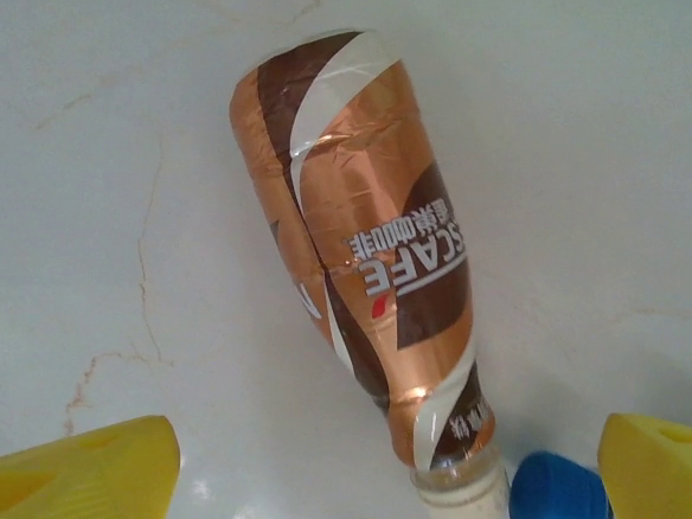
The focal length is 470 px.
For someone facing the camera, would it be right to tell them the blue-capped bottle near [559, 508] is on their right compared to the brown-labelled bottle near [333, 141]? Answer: no
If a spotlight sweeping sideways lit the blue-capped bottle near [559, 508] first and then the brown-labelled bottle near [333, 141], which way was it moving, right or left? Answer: left
